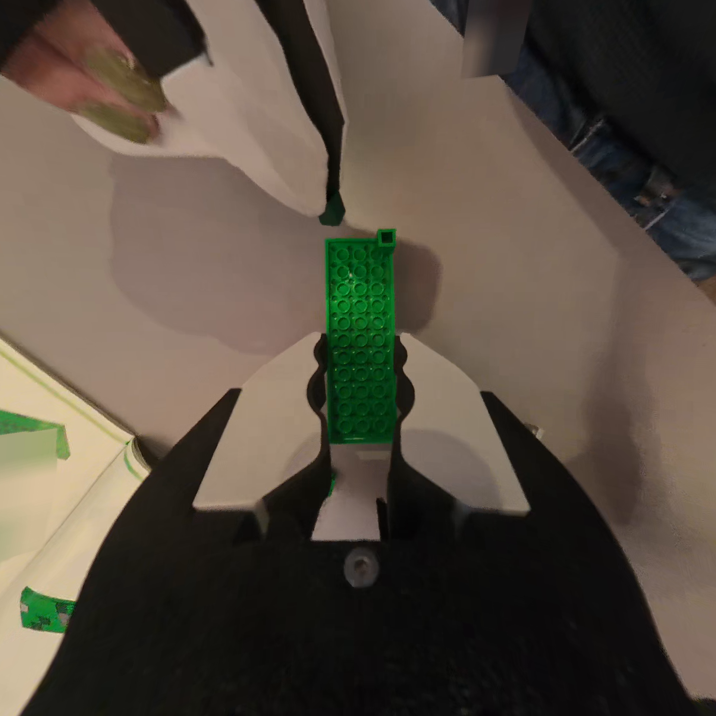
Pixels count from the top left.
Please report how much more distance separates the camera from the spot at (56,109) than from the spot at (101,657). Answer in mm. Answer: 128mm
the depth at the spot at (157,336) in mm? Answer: 175mm
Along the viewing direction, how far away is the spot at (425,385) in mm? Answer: 96mm
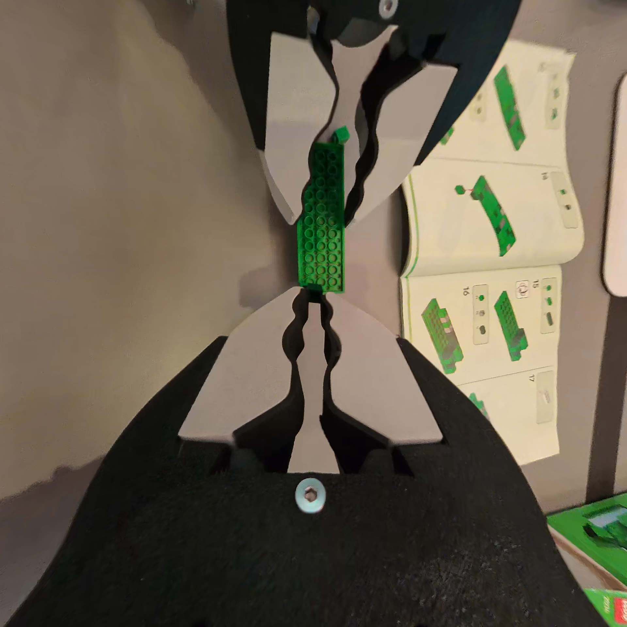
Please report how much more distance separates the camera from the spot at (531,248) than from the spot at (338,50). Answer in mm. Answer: 38mm
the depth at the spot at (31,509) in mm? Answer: 166mm
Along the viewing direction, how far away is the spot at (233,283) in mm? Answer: 187mm
